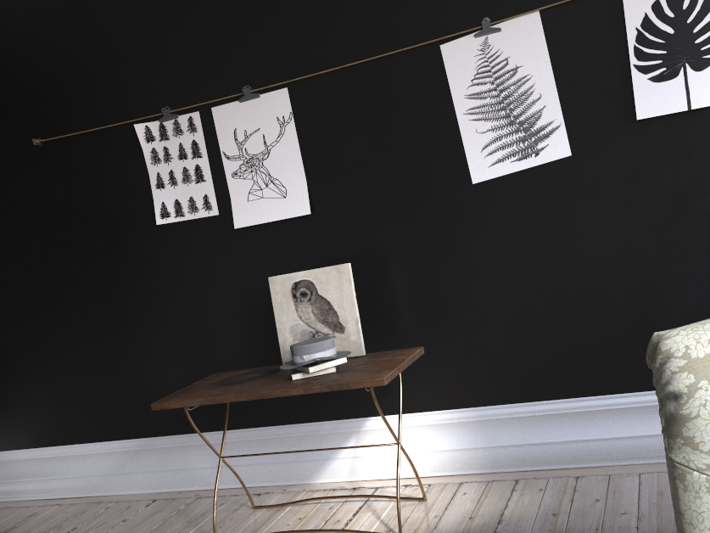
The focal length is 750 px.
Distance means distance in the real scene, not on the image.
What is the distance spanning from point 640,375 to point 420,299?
1.08 m

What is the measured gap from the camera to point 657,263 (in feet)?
10.8

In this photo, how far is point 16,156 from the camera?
14.9 ft

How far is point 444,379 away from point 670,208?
132 centimetres

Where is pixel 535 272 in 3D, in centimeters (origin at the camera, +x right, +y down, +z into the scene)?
(84, 3, 350)

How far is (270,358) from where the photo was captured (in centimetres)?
408

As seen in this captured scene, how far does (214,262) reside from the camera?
412 centimetres

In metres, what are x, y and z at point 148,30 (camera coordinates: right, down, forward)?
(-1.10, -1.26, 4.09)

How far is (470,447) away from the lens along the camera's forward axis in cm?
369

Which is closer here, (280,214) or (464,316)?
(464,316)

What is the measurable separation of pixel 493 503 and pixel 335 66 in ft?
7.19

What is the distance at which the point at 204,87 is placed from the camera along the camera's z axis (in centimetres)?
401

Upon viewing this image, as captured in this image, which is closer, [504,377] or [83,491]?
[504,377]

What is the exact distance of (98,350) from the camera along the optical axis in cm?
450

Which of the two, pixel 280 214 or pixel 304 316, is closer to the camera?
pixel 304 316

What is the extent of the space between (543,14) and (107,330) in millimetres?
2951

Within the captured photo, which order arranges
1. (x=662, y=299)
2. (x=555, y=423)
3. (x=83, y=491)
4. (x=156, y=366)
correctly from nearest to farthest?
(x=662, y=299), (x=555, y=423), (x=156, y=366), (x=83, y=491)

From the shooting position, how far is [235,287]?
13.4 feet

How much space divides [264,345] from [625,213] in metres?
1.97

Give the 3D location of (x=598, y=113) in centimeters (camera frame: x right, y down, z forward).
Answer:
(107, -67, 331)

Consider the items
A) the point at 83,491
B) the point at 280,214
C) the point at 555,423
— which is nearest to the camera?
the point at 555,423

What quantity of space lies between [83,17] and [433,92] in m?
2.06

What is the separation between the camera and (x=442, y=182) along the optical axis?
360cm
